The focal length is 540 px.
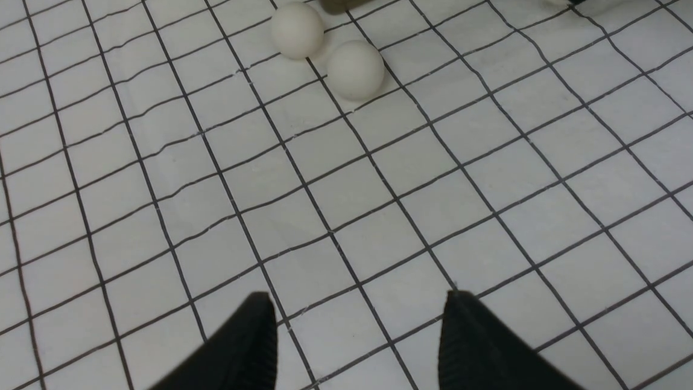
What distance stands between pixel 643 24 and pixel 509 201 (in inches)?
7.00

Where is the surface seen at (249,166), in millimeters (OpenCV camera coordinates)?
(-68, -20, 379)

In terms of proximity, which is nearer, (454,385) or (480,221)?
(454,385)

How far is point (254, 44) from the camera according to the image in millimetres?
433

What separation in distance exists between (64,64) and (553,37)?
15.13 inches

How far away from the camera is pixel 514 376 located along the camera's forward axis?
81mm

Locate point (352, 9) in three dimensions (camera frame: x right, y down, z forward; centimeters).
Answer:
(0.5, -14.9, 43.8)

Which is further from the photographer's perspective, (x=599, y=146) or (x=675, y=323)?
(x=599, y=146)

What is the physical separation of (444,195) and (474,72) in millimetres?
103

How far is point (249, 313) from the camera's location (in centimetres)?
10.2

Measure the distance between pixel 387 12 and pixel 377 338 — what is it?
25.7cm

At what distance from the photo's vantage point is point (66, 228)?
1.219ft

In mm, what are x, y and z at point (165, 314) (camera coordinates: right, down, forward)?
(-111, 73, 335)

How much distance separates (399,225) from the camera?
345 millimetres

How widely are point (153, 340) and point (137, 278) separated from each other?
0.143 feet

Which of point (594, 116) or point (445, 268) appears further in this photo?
point (594, 116)

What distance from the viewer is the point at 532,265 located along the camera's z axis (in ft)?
1.066

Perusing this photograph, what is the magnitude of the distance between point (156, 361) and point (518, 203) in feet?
0.786

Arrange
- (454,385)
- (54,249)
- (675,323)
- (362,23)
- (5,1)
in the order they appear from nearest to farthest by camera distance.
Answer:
(454,385) → (675,323) → (54,249) → (362,23) → (5,1)

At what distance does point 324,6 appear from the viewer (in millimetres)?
429

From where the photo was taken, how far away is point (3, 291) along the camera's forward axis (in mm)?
354

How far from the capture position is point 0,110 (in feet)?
1.410

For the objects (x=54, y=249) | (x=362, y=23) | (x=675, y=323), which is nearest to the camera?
(x=675, y=323)
